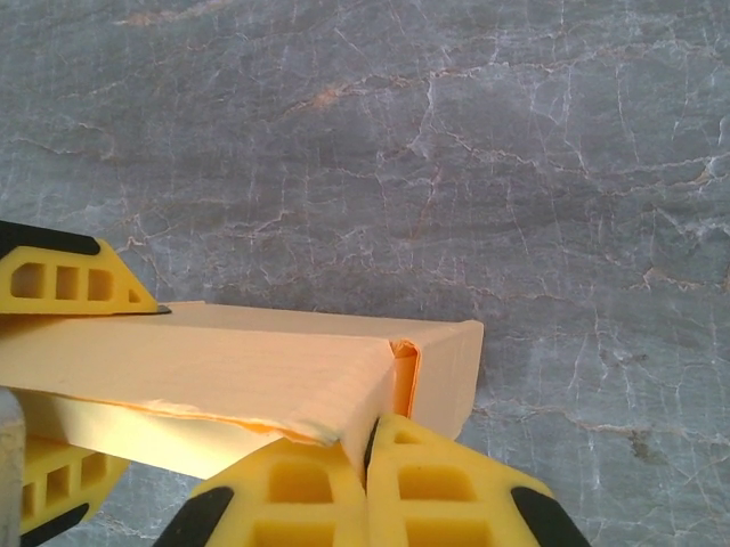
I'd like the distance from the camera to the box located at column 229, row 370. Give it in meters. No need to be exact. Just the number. 0.10
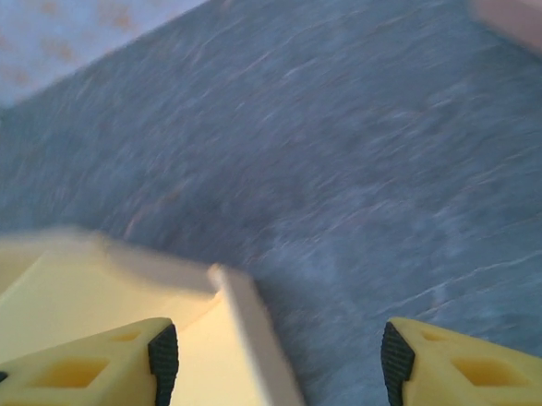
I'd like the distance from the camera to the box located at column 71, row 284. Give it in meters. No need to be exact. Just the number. 0.18
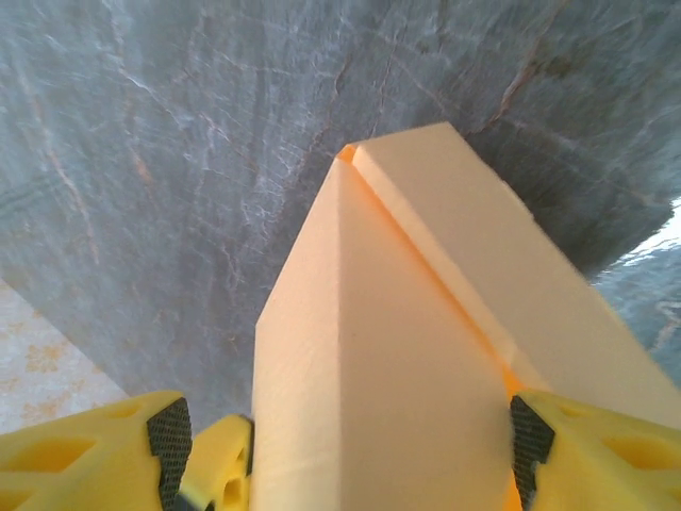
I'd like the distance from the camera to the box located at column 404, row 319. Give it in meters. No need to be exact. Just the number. 0.10
